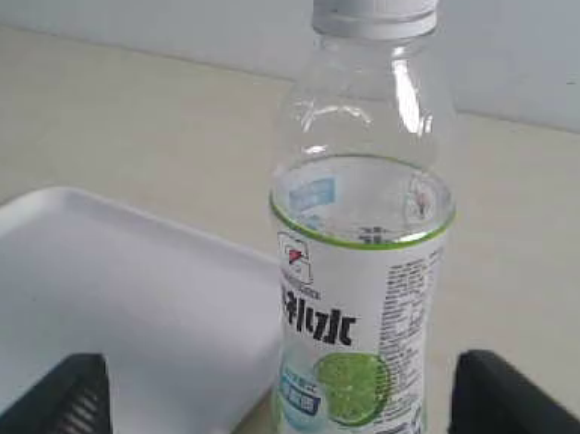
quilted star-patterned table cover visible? no
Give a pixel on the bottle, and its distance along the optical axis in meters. <359, 273>, 0.267 metres
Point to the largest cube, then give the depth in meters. not visible
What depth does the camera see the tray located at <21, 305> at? ~0.445 metres
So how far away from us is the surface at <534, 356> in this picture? ~0.411 metres
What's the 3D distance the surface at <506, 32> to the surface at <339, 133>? ~0.433 metres
